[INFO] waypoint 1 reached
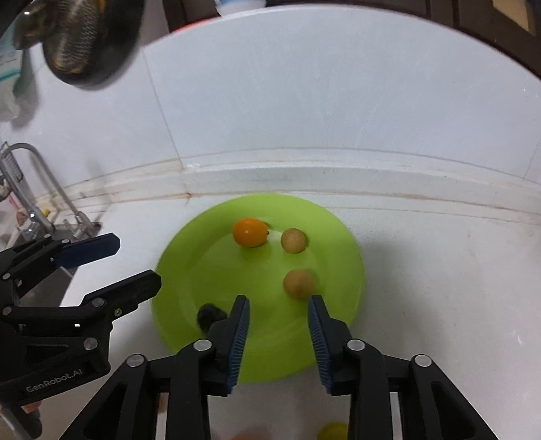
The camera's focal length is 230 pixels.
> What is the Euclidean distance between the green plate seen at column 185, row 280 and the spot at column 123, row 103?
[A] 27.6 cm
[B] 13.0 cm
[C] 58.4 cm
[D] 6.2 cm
A
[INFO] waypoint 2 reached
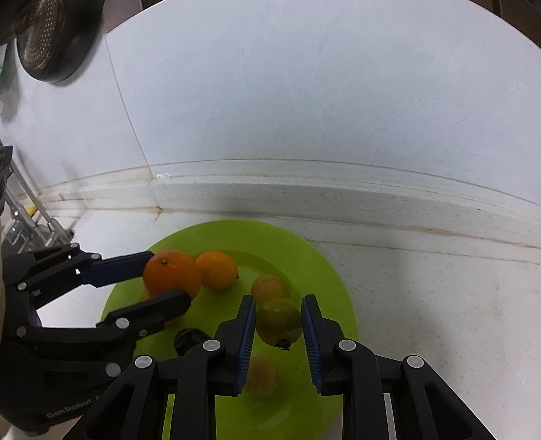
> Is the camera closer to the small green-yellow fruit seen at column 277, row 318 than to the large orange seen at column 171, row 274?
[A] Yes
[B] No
A
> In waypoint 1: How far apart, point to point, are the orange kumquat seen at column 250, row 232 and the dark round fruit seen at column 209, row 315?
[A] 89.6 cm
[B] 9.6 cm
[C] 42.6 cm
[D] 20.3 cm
B
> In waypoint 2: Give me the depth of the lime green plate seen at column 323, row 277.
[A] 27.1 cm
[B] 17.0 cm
B
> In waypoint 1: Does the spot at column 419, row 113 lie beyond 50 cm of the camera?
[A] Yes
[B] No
B
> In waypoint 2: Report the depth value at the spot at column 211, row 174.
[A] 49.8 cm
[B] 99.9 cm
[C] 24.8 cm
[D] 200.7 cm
C
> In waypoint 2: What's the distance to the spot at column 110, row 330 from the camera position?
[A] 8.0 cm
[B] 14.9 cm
A
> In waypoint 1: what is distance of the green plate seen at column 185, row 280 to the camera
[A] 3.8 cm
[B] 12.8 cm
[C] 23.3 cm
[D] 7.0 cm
C
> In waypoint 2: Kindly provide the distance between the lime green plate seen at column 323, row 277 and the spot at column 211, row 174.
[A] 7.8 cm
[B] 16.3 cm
B
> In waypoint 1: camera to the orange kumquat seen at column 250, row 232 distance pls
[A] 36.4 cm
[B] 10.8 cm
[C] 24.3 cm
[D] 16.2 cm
C
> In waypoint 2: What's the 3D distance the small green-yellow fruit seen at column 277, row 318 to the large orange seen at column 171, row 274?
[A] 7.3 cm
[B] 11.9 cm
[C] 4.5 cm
A
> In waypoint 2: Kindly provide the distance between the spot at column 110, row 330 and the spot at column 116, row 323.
0.6 cm
